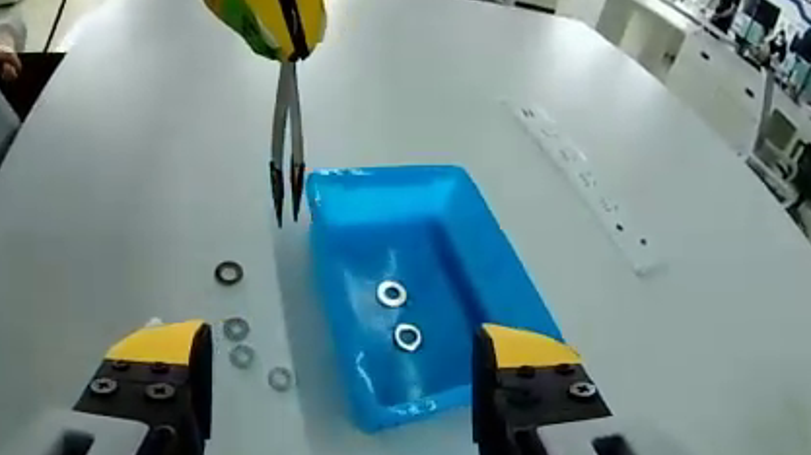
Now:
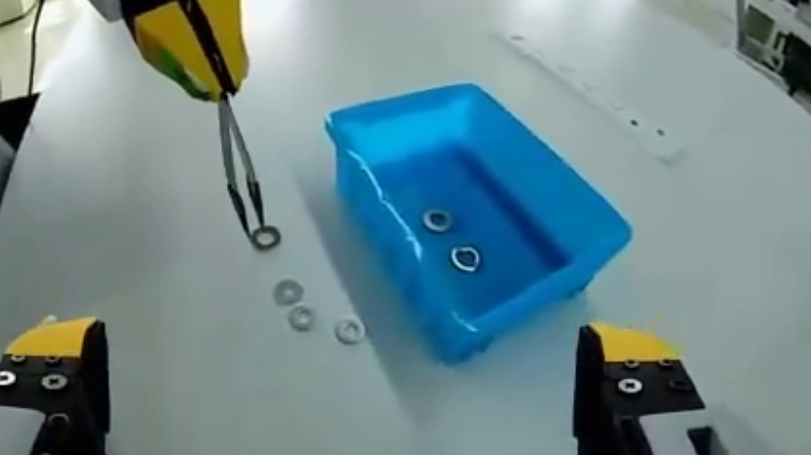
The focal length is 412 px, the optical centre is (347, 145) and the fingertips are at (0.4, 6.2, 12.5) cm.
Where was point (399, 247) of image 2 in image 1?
[342, 319]
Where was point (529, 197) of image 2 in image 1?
[486, 291]
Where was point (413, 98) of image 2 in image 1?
[396, 171]
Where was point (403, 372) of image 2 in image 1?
[321, 428]
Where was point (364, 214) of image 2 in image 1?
[322, 274]
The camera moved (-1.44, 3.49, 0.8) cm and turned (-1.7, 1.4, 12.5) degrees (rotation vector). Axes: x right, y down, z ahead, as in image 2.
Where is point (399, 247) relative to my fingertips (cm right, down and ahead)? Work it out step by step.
Same point in image 1: (342, 319)
Lens distortion: too large to triangulate
Depth ≈ 20.3 cm
Right of the camera ≈ 2.7 cm
Down from the camera ≈ 5.2 cm
Offset = (right, down, depth) - fingertips = (2.7, 5.2, 20.3) - (0.4, 6.2, 12.5) = (2.3, -1.0, 7.8) cm
Would the fingertips close on that exact spot? no
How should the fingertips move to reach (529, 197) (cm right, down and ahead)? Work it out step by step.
Same point in image 1: (486, 291)
Lens distortion: too large to triangulate
Depth ≈ 25.5 cm
Right of the camera ≈ 12.2 cm
Down from the camera ≈ 3.5 cm
Offset = (right, down, depth) - fingertips = (12.2, 3.5, 25.5) - (0.4, 6.2, 12.5) = (11.8, -2.7, 13.0) cm
Would the fingertips close on that exact spot? no
